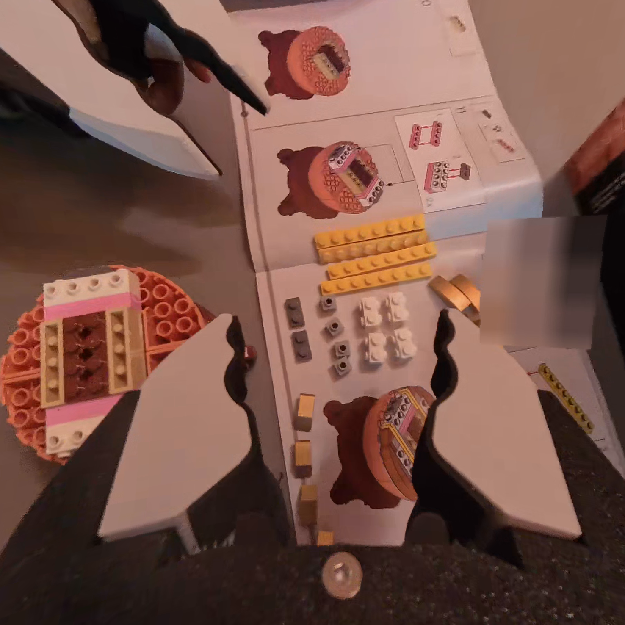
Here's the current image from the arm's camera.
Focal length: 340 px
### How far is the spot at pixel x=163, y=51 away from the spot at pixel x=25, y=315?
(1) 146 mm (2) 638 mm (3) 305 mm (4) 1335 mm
1

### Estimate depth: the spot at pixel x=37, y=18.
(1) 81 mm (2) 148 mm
2

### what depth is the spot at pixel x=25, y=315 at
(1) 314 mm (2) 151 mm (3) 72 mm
2

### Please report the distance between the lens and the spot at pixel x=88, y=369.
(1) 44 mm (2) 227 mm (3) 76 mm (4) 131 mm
4

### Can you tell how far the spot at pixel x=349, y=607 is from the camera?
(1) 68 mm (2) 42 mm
2

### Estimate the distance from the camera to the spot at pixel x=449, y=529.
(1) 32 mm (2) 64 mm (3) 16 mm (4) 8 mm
2

